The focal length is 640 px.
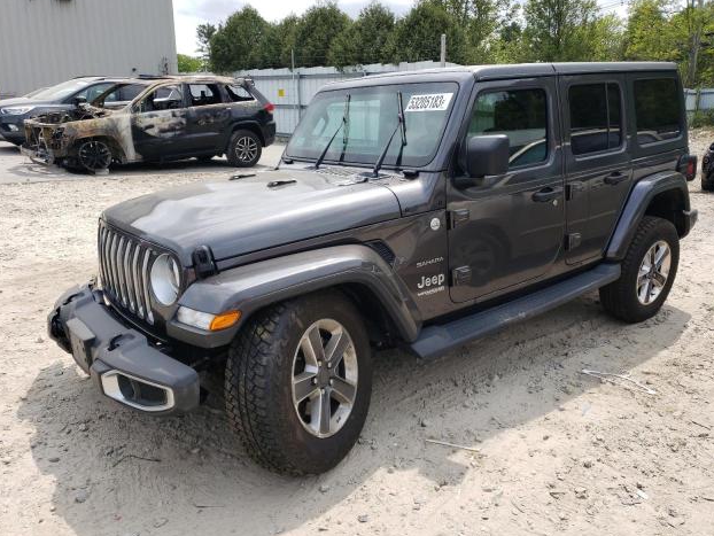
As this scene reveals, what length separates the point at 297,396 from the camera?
9.56ft

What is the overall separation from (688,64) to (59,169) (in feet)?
82.1

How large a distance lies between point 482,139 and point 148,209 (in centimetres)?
178

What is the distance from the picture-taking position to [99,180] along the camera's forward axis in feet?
36.5

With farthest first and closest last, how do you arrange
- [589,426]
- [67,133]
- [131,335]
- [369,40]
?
[369,40]
[67,133]
[589,426]
[131,335]

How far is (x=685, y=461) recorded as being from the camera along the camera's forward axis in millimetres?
3207

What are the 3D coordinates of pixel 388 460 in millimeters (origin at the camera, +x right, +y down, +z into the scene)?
(159, 970, 3220)

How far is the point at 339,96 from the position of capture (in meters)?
4.27

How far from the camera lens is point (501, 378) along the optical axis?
409 centimetres

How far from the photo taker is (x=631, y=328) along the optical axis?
4.91 m

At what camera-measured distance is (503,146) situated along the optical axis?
3.34 metres

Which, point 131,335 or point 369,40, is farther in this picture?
point 369,40

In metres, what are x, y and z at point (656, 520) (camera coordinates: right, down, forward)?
(1.31, 1.10, 2.79)

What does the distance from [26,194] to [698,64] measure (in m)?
29.5

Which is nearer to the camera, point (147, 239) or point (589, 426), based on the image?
point (147, 239)

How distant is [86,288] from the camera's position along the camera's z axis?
369 cm

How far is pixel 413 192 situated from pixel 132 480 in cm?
201

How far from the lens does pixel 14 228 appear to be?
7563 mm

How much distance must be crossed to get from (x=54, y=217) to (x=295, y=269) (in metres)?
6.45

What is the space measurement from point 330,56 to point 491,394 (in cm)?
2131

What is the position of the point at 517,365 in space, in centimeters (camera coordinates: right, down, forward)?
(107, 65, 426)

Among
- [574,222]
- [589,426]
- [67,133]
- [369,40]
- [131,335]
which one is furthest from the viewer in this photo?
[369,40]

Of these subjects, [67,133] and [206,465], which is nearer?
[206,465]
